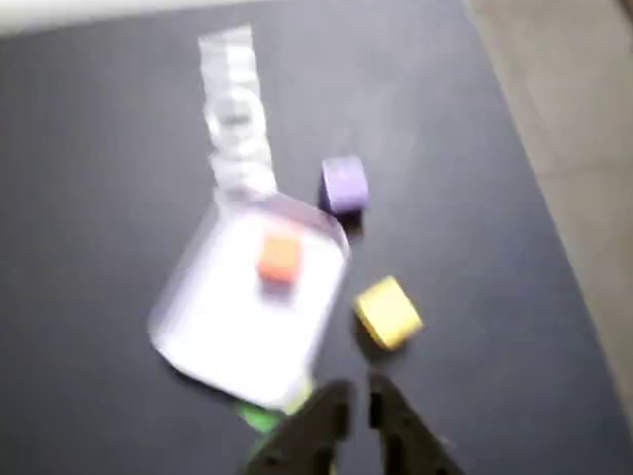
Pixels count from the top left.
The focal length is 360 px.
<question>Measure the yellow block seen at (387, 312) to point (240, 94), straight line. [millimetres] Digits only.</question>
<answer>169</answer>
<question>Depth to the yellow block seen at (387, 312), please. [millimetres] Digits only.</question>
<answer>203</answer>
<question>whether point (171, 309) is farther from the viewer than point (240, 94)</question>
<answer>nope</answer>
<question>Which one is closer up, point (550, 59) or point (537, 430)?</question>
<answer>point (537, 430)</answer>
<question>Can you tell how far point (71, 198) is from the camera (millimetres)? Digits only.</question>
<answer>214</answer>
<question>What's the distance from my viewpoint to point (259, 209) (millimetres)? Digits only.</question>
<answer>223</answer>
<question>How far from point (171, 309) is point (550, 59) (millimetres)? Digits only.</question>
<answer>1259</answer>
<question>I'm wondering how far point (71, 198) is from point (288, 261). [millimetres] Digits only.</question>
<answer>135</answer>
